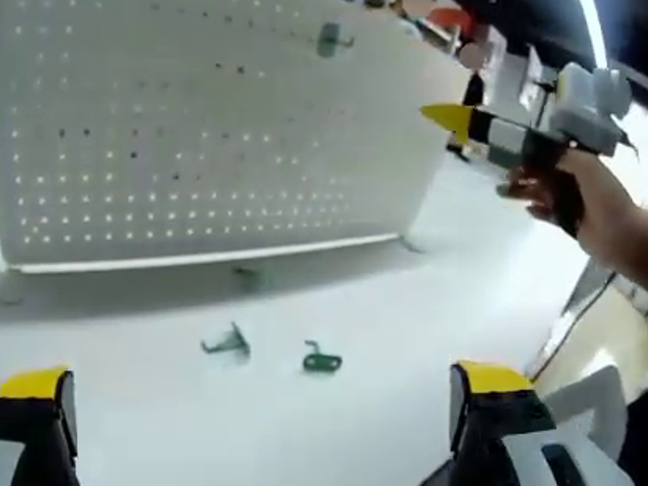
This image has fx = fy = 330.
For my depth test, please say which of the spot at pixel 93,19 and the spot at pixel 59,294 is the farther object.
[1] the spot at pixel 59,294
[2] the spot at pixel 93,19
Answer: [1] the spot at pixel 59,294
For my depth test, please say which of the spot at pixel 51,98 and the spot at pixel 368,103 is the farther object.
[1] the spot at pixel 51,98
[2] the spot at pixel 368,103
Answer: [2] the spot at pixel 368,103
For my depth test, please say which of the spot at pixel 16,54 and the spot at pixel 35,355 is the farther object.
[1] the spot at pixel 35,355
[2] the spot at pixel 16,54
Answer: [1] the spot at pixel 35,355
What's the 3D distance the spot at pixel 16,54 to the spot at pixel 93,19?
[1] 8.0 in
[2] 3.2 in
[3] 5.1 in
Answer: [2] 3.2 in
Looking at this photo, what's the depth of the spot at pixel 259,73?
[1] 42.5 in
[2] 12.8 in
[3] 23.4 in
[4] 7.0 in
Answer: [2] 12.8 in
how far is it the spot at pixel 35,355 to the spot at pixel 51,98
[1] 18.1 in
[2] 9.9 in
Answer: [2] 9.9 in
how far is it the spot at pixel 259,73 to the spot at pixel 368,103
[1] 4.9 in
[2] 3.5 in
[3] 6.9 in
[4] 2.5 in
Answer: [3] 6.9 in
